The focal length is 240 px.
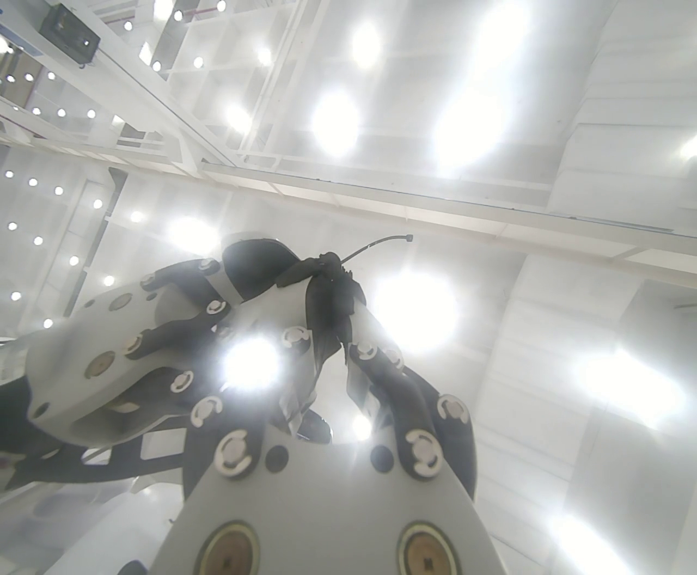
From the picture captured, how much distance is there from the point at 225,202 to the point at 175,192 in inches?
97.41

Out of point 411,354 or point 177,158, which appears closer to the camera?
point 411,354

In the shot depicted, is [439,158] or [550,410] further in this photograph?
[439,158]

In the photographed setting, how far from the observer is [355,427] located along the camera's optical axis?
18.846ft

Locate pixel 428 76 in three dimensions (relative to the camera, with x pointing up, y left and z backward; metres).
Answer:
(5.638, -2.522, -6.542)

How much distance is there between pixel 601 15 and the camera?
5991mm

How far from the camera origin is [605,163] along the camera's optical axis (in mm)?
5264

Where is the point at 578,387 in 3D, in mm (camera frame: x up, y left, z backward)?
(-2055, -4927, -4915)

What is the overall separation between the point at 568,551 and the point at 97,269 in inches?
636.78

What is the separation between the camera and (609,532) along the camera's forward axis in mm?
4351

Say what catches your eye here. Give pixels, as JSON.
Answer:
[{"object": "tie", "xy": [389, 238]}]

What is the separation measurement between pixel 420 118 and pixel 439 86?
3.127 ft

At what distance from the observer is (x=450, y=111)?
6.33 meters

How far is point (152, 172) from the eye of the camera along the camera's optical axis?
30.063ft

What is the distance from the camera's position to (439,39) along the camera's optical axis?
258.06 inches

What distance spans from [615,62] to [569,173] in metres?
2.90

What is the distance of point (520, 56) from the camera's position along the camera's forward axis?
616.6cm
